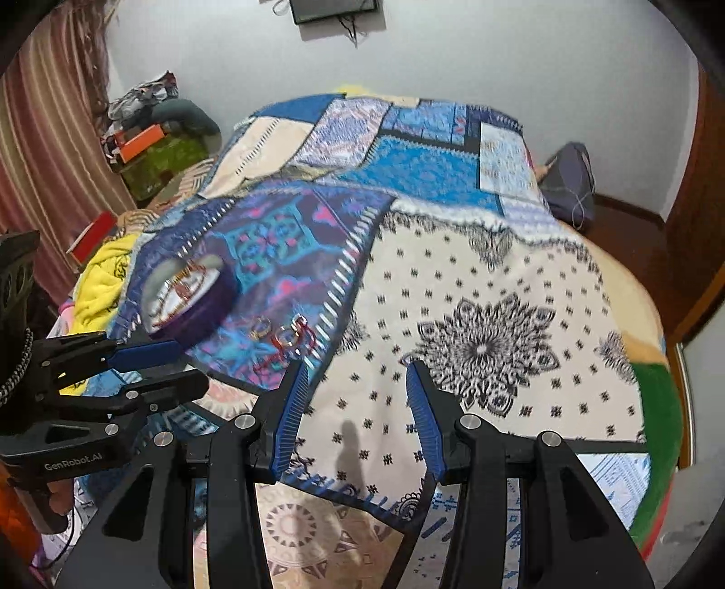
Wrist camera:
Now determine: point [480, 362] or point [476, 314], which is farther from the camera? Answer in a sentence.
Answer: Looking at point [480, 362] and point [476, 314], the one further back is point [476, 314].
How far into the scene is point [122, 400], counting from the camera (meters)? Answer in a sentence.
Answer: From the lens, point [122, 400] is about 0.094 m away.
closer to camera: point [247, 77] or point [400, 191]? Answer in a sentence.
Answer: Between point [247, 77] and point [400, 191], the one closer to the camera is point [400, 191].
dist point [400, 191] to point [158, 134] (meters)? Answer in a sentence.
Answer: The estimated distance from point [158, 134] to point [400, 191] is 1.560 m.
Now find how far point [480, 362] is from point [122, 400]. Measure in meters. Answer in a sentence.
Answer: Measured in 3D, the distance from point [122, 400] to point [480, 362] is 0.203 m.
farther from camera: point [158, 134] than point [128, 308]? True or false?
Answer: true
